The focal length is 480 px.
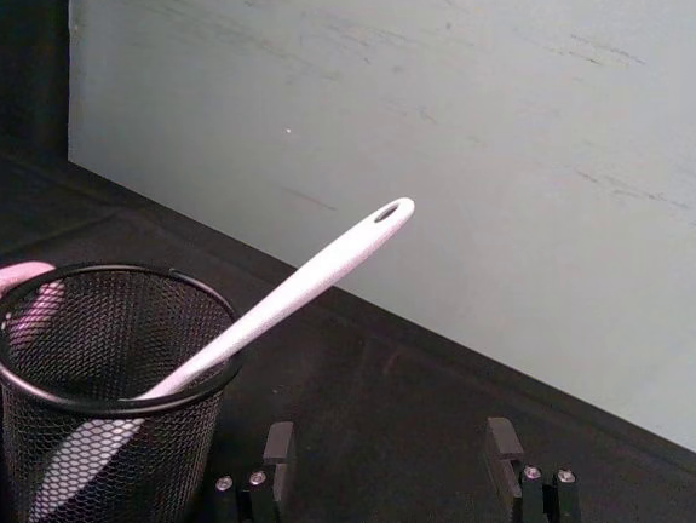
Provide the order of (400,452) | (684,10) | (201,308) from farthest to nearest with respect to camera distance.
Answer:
(684,10) → (400,452) → (201,308)

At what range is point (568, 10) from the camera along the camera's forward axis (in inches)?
22.38

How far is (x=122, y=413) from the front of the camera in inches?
6.05

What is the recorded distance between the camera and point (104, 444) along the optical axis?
0.524ft

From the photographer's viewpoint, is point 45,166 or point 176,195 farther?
point 176,195

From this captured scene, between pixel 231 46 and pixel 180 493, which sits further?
pixel 231 46

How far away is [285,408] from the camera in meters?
0.32

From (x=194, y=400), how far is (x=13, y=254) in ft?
0.93

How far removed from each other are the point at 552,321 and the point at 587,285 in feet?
0.25

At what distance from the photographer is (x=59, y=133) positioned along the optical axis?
0.85 meters

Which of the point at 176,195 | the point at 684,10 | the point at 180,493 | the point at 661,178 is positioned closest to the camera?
the point at 180,493

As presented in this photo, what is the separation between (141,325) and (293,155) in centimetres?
55.1

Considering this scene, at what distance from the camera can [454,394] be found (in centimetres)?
37.0

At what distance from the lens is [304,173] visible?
75.7cm

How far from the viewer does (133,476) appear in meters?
0.17

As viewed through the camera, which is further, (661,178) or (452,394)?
(661,178)

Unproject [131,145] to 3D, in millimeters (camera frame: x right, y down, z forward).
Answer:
(-383, -205, 846)

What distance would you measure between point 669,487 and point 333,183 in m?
0.56

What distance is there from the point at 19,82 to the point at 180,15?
30.0 cm

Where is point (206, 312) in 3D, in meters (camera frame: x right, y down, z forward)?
(-0.067, 0.024, 0.228)

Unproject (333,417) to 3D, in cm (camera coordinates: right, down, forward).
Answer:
(-1.0, 10.5, 32.3)

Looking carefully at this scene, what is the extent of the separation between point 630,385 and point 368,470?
60.2cm

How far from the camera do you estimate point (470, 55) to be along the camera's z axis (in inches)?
24.47
